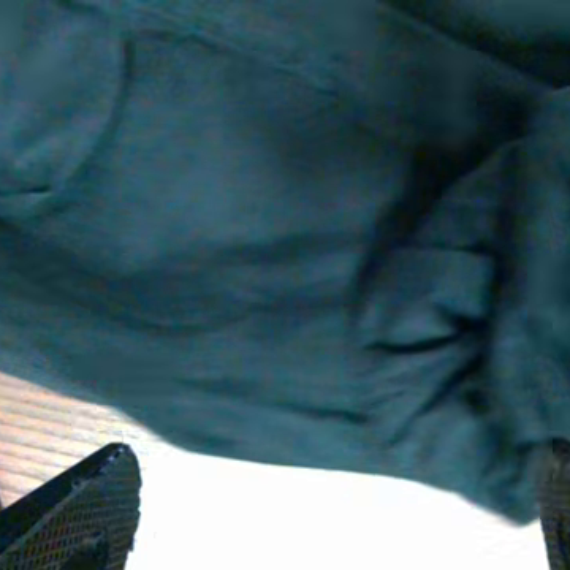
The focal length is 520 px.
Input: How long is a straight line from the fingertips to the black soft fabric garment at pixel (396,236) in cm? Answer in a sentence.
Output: The Euclidean distance from the gripper fingertips to the black soft fabric garment is 15.7cm.
